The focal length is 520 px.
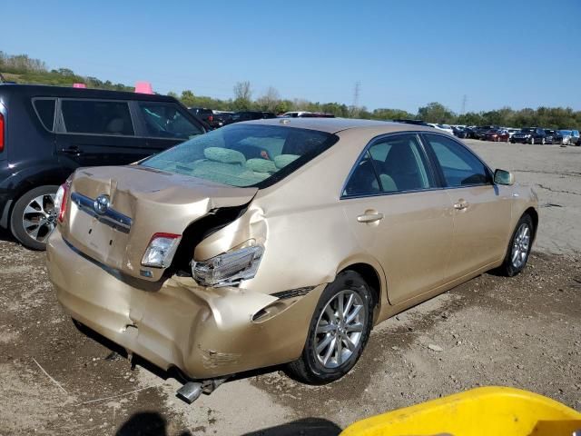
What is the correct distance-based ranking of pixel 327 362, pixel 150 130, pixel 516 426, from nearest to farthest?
1. pixel 516 426
2. pixel 327 362
3. pixel 150 130

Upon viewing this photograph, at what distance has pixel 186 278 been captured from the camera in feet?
8.71

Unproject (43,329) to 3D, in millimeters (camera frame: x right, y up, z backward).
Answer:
(-1775, -798, -3744)

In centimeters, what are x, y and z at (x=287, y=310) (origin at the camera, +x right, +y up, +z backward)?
(-2, -48, -272)

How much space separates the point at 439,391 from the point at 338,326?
30.4 inches

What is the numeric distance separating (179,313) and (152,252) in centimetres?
33

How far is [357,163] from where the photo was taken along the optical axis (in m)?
3.42

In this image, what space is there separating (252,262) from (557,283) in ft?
13.9

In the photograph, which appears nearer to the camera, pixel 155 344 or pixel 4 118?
pixel 155 344

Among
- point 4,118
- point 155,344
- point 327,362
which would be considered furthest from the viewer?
point 4,118

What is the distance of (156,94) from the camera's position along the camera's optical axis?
704cm

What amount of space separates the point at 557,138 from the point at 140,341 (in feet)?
187

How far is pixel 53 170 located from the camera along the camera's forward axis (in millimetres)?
5527

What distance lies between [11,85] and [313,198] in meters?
4.29

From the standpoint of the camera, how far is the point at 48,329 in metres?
3.75

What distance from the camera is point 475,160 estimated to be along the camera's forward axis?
4.81 metres

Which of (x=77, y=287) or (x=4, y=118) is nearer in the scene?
(x=77, y=287)

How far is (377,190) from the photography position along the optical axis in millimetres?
3523

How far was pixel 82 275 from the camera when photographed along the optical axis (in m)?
2.97

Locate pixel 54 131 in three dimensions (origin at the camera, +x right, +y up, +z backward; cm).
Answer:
(-257, 94, -566)

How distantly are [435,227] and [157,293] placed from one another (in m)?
2.16

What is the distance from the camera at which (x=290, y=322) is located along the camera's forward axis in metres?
2.76

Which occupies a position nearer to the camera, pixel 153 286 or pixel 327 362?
pixel 153 286
